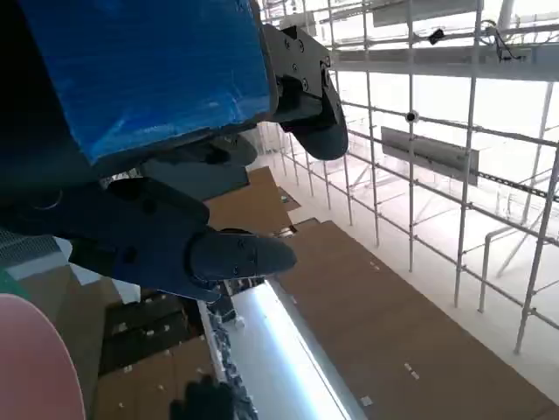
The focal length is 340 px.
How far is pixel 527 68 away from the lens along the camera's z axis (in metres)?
1.88

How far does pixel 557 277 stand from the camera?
2.25 meters

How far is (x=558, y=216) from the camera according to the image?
2.15 m
